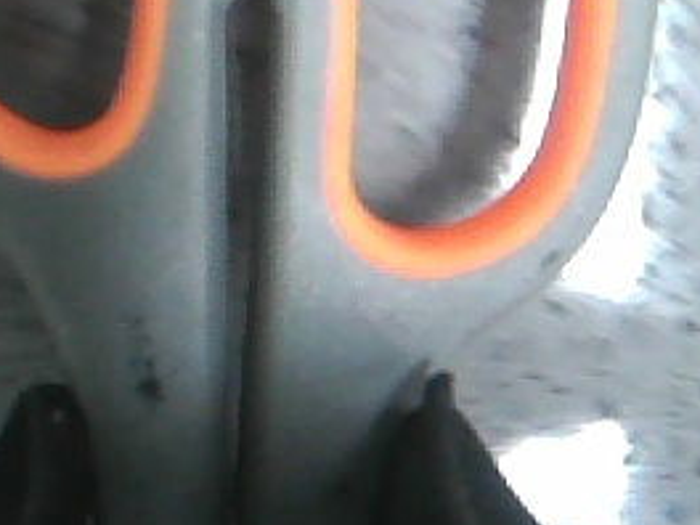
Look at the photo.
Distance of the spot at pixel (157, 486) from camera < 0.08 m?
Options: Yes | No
No

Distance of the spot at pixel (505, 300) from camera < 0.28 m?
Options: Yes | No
Yes

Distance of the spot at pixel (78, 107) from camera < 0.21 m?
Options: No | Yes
Yes

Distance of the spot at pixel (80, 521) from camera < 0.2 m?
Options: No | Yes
Yes

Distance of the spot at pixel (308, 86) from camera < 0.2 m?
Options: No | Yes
Yes

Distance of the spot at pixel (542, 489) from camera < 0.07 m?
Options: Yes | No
No

